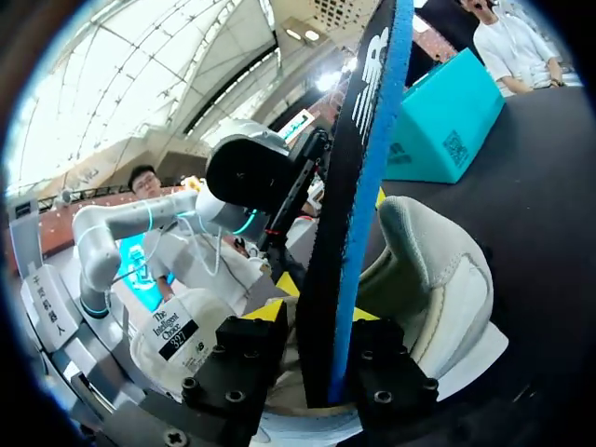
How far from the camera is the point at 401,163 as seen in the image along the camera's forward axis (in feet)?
1.11

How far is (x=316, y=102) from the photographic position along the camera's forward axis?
5.79 meters

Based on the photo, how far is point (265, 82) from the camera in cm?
508.2

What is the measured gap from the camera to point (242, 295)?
0.89 m

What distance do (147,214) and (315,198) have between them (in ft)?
7.94

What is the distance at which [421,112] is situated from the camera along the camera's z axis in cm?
19.9

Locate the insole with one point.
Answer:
(358, 168)

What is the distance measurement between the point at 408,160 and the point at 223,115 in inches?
263.65

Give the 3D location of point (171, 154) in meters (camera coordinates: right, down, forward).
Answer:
(-4.100, -2.209, 4.401)

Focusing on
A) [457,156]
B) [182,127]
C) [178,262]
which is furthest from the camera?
[182,127]

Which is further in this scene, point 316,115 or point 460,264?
point 316,115

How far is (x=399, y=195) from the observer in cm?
37.0

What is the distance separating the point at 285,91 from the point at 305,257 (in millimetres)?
6895

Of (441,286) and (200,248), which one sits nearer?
(441,286)

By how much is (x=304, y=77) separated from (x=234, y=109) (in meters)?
2.60

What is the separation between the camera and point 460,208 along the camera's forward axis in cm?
19.3

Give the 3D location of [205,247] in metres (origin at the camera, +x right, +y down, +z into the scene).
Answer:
(-0.524, 0.090, 0.871)

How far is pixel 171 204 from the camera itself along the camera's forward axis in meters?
0.53
